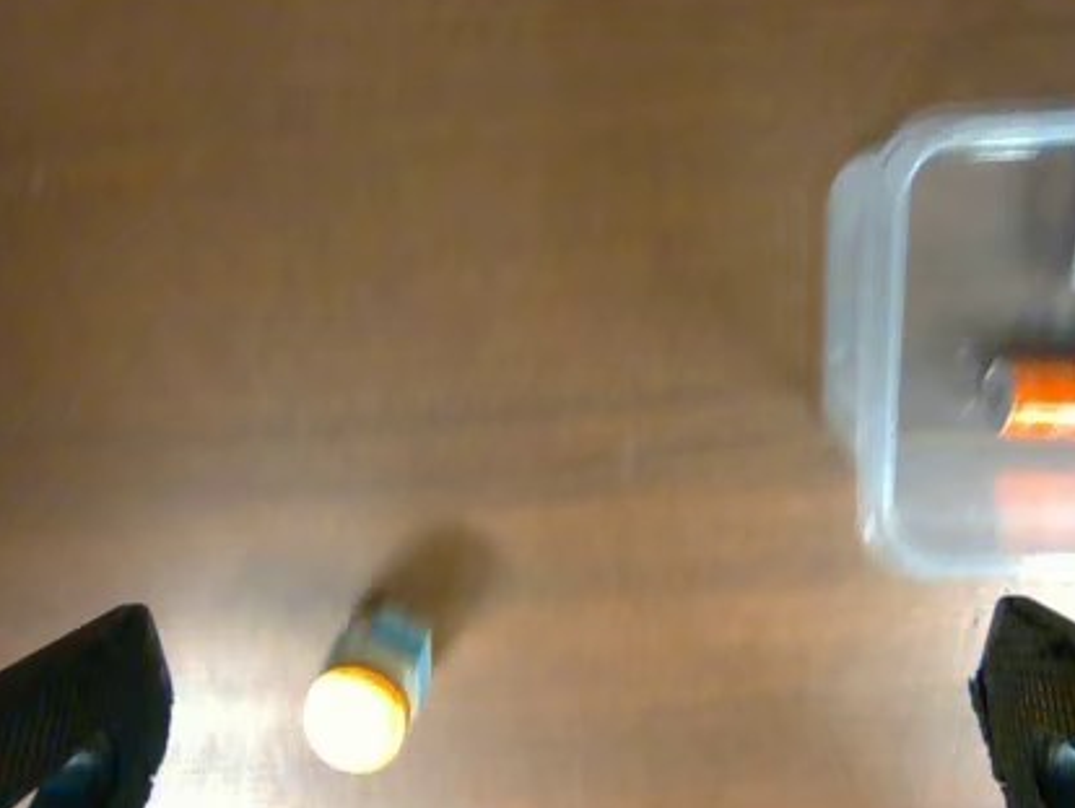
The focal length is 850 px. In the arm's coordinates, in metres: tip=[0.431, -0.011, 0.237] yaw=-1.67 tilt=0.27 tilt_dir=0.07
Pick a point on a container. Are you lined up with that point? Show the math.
Container: at (956, 203)
Going straight down, the gripper lands at: (610, 319)
Gap right in the image: about 0.133 m
Gap up in the image: about 0.047 m
Image right, in the arm's axes = (cos(yaw), sin(yaw)) = (cos(-1.67), sin(-1.67)) = (-0.099, -0.995)
Image up, in the arm's axes = (-sin(yaw), cos(yaw)) = (0.995, -0.099)
Move = gap right * image right + gap up * image up = 0.133 * (-0.099, -0.995) + 0.047 * (0.995, -0.099) = (0.034, -0.137) m
New position = tip + move = (0.431, -0.011) + (0.034, -0.137) = (0.465, -0.148) m
Distance to move = sqrt(0.034^2 + (-0.137)^2) = 0.141 m
Lined up (within 0.02 m)? 0.141 >= 0.02, so no
